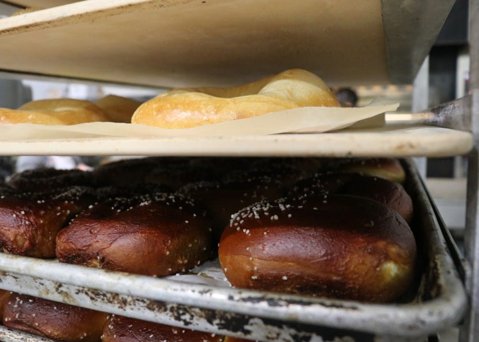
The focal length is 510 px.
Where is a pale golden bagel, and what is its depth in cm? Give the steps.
Pixel: (234, 100)
Opposite edges: (132, 116), (326, 87)
Span in the image = sqrt((326 - 132)**2 + (116 - 87)**2) = 196 px
True span ~ 12.0 cm
Depth = focal length * true span / span in the image = 510 * 12.0 / 196 = 31.2 cm
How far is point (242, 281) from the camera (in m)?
0.276
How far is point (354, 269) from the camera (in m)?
0.255
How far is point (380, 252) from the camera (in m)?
0.257
